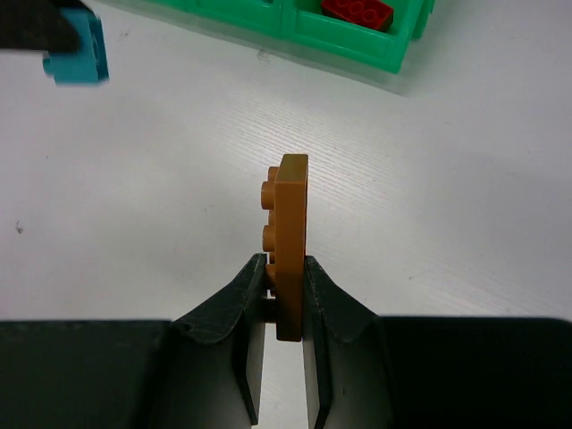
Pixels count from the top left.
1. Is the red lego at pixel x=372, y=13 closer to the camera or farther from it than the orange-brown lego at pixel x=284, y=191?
farther
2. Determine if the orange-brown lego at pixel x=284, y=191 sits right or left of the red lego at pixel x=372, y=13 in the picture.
left
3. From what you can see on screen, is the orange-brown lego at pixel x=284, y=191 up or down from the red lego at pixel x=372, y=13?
down
